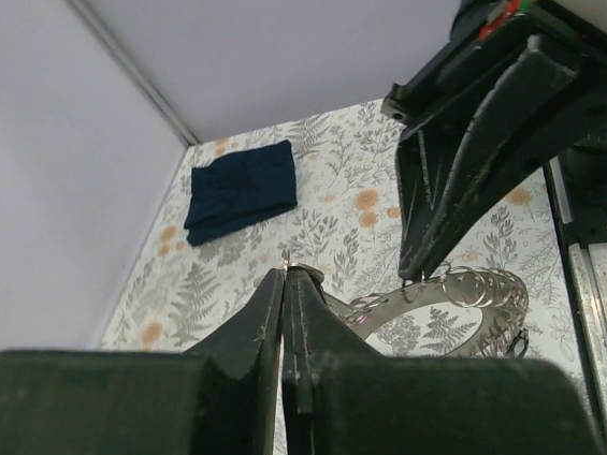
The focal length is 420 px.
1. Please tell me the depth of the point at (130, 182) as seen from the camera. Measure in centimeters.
Roughly 85.2 cm
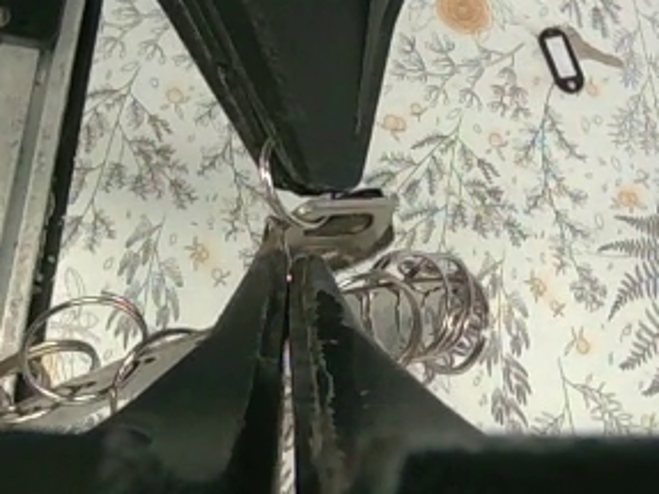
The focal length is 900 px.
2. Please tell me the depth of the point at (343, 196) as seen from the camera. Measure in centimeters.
Roughly 16.0 cm
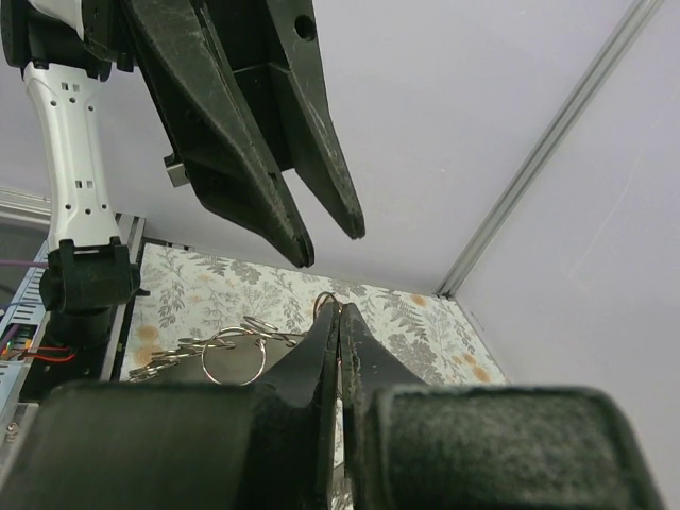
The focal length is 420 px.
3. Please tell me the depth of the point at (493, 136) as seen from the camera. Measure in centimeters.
Roughly 85.0 cm
